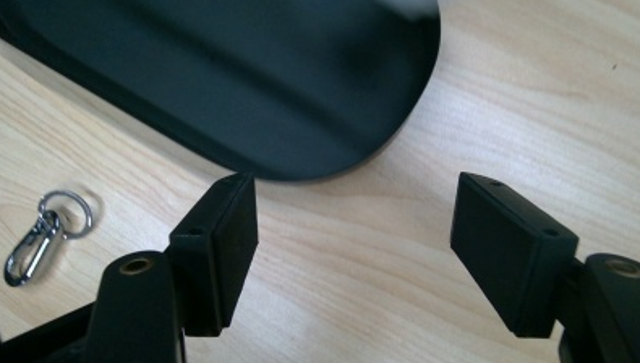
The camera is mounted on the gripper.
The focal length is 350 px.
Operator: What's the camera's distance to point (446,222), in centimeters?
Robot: Approximately 19.3 centimeters.
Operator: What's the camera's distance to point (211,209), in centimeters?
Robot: Approximately 8.1 centimeters.
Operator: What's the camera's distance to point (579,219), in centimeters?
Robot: Approximately 18.8 centimeters.
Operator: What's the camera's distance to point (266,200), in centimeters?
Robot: Approximately 20.3 centimeters.
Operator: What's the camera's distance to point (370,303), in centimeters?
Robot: Approximately 19.3 centimeters.
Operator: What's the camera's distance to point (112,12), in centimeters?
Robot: Approximately 22.0 centimeters.
